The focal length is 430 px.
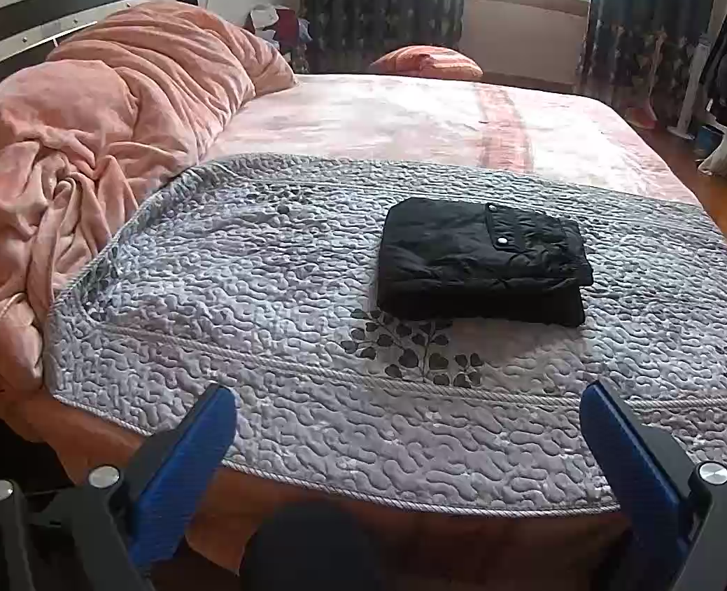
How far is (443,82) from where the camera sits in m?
1.616

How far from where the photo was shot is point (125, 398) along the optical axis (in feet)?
1.733

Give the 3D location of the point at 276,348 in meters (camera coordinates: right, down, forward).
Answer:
(-0.123, 0.075, 0.598)

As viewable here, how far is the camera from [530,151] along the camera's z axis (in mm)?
1091

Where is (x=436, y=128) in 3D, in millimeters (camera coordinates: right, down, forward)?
(213, -500, 1205)

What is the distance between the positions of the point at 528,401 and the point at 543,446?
0.219 ft

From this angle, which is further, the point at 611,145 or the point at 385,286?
the point at 611,145

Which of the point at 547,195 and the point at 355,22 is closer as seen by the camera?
the point at 547,195

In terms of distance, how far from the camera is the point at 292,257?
0.734m

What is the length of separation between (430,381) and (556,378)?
17.6cm

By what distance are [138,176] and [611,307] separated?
2.980ft

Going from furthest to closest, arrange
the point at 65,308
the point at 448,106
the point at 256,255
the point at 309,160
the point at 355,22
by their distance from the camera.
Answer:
the point at 355,22 → the point at 448,106 → the point at 309,160 → the point at 256,255 → the point at 65,308

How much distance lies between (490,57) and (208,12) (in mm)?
2492

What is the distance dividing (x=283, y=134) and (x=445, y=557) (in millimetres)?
1116

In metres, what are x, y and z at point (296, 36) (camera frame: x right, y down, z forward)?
(-0.463, -1.614, 2.327)

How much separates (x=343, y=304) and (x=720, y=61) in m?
2.821

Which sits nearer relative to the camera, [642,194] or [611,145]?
[642,194]

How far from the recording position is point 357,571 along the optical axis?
1.196 feet

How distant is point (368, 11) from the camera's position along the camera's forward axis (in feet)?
9.219

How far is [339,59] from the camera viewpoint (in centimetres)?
309.9

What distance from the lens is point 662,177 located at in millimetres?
1005

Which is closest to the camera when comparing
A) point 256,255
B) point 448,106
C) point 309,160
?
point 256,255

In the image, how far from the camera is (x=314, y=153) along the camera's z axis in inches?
41.68
